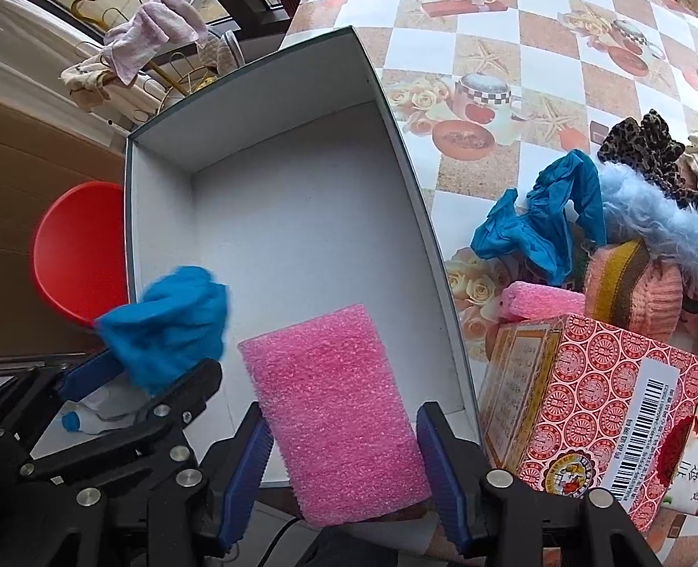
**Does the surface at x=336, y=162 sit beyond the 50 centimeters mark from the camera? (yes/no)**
No

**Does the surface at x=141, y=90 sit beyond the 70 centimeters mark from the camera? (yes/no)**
Yes

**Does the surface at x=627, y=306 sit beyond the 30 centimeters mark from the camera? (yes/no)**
No

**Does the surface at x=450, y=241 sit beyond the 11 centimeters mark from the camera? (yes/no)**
Yes

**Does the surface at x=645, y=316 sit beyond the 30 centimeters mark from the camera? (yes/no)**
No

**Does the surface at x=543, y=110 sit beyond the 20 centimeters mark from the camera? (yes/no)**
Yes

